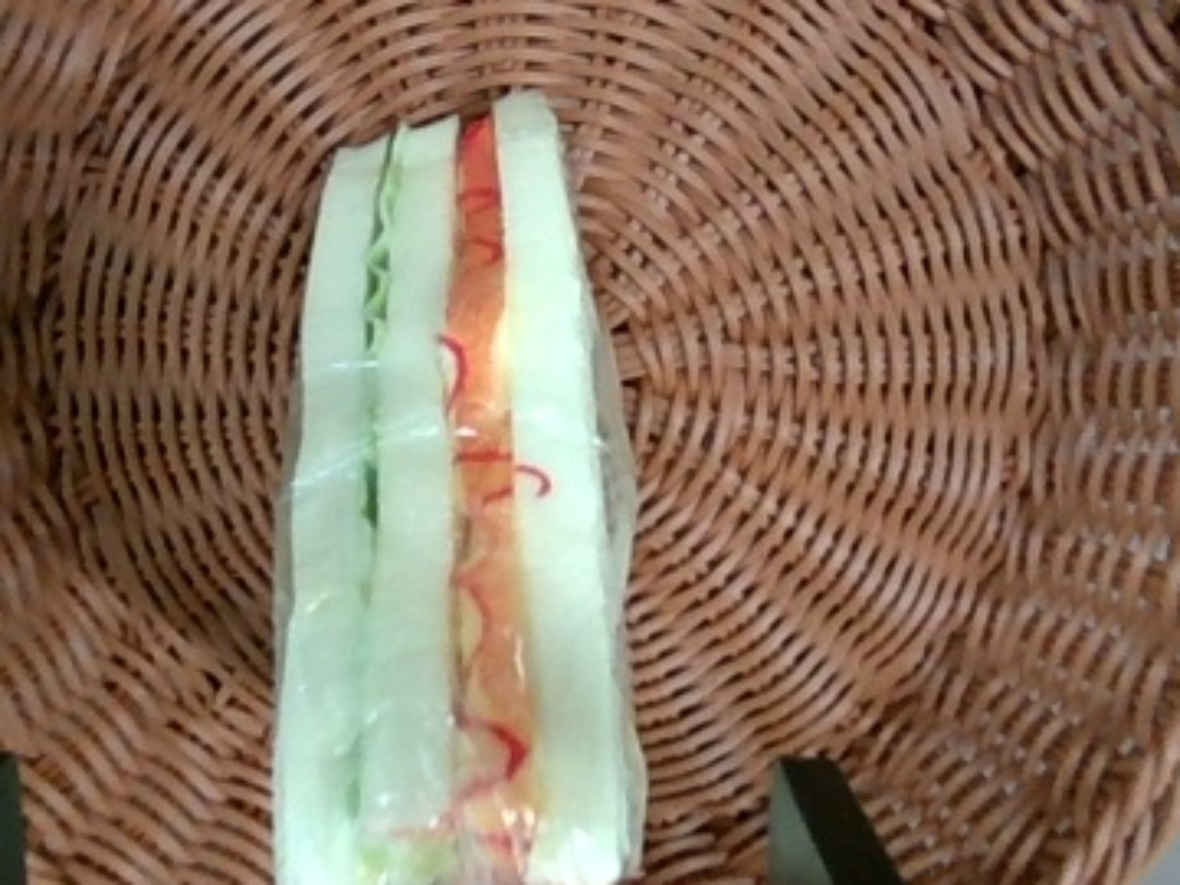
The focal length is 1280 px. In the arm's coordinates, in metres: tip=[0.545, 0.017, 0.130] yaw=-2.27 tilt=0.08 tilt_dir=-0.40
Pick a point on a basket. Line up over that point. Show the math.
Basket: pixel (925, 80)
Going straight down, the gripper lands at: (413, 743)
Error right in the image: about 0.099 m
Error up in the image: about 0.101 m
Image right, in the arm's axes = (cos(yaw), sin(yaw)) = (cos(-2.27), sin(-2.27)) = (-0.644, -0.765)
Image up, in the arm's axes = (-sin(yaw), cos(yaw)) = (0.765, -0.644)
Move = error right * image right + error up * image up = 0.099 * (-0.644, -0.765) + 0.101 * (0.765, -0.644) = (0.014, -0.141) m
Target = tip + move = (0.545, 0.017) + (0.014, -0.141) = (0.559, -0.124) m
Length of the move = sqrt(0.014^2 + (-0.141)^2) = 0.142 m
Lined up before the move (within 0.02 m)? 0.142 >= 0.02, so no
